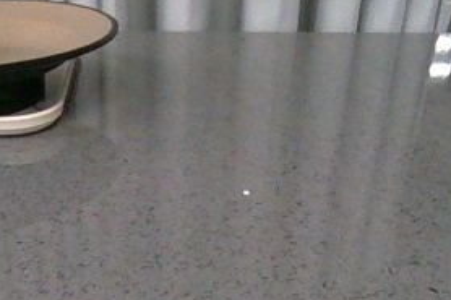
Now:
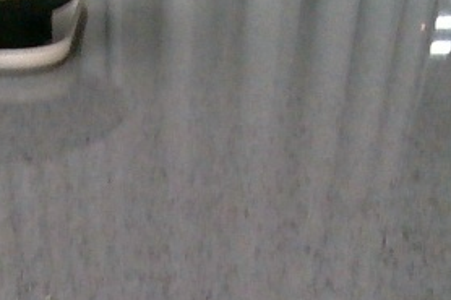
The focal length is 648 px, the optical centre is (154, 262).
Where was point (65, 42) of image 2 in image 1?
[58, 104]
